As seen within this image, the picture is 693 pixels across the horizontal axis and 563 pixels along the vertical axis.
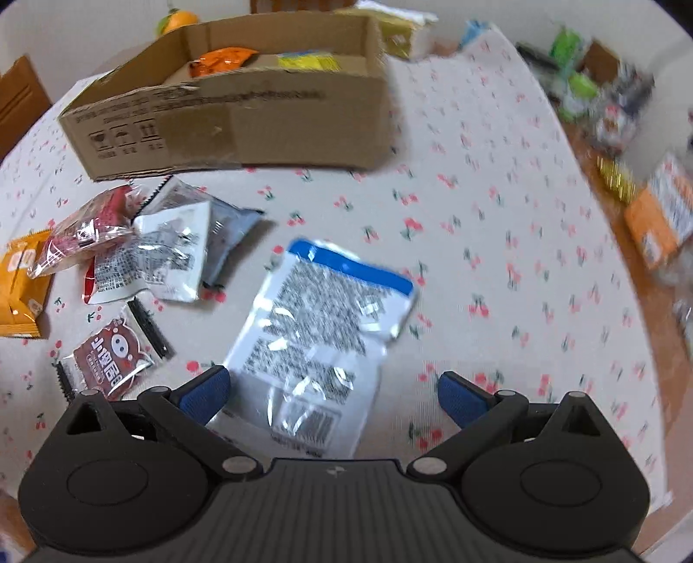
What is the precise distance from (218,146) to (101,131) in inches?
3.95

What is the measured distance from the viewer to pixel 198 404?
4.04 inches

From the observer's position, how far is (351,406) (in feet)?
0.487

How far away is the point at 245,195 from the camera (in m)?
0.210

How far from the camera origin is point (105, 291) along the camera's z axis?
16.5 centimetres

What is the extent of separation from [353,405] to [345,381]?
0.013 meters

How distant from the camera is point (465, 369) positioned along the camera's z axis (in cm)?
15.9

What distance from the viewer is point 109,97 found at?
20.3 centimetres

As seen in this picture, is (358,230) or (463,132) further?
(463,132)

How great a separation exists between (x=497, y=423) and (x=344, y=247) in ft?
0.462

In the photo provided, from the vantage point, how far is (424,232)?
201 mm

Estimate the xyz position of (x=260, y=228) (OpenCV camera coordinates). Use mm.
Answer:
(-47, -43, 196)

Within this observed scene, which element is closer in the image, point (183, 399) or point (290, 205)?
point (183, 399)

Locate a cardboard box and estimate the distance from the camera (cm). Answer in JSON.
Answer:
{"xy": [243, 126], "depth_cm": 18.6}

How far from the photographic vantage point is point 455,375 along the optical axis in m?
0.128

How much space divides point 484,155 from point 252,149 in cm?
20.1

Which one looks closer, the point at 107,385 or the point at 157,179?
the point at 107,385

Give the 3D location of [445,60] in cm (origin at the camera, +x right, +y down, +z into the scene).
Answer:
(17.0, -36.4, 37.7)

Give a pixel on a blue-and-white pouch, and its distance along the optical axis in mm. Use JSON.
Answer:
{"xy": [320, 333], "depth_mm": 165}
